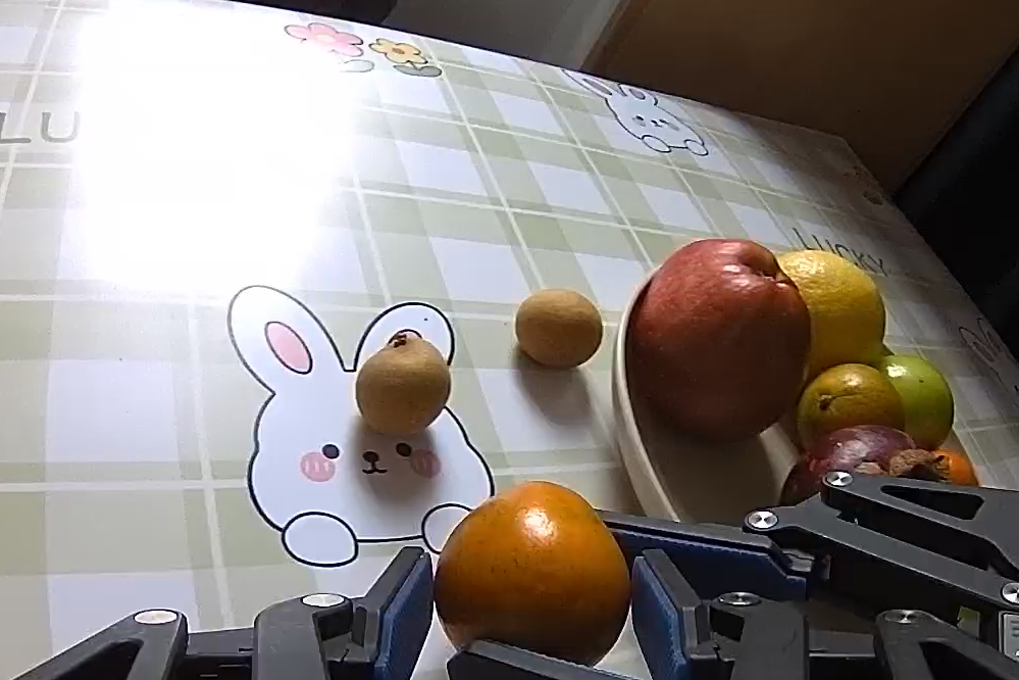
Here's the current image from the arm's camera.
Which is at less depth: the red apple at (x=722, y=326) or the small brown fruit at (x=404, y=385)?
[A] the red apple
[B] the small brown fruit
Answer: B
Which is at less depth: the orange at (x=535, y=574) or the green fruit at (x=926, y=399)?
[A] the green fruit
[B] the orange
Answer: B
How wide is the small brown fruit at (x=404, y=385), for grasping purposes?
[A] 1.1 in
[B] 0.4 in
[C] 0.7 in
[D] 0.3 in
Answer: A
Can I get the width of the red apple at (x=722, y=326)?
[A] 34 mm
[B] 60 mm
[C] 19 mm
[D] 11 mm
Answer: B
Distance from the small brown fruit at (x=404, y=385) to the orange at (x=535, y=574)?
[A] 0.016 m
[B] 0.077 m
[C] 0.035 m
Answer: B
